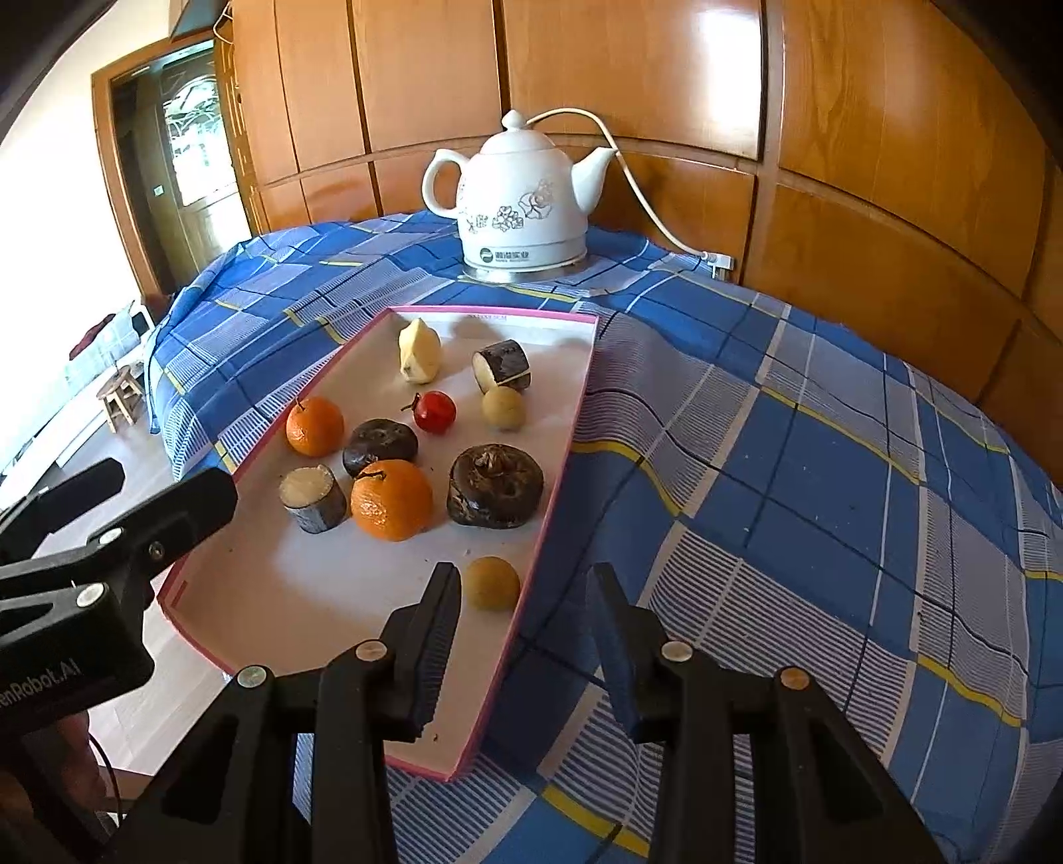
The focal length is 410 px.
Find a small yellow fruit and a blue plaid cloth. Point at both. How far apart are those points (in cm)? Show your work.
Small yellow fruit: pixel (489, 580), depth ≈ 16.6 cm
Blue plaid cloth: pixel (780, 487), depth ≈ 21.9 cm
Difference across the image ≈ 17.9 cm
Depth difference = 21.9 - 16.6 = 5.3 cm
Straight-line distance = sqrt(difference across the image^2 + depth difference^2) = sqrt(17.9^2 + 5.3^2) = 18.7 cm
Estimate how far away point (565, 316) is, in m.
0.29
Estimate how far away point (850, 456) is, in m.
0.23
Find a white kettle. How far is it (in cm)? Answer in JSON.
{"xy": [522, 208], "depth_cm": 35.4}
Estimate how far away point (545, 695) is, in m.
0.14
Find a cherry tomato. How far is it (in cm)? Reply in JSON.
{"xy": [433, 409], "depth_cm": 24.0}
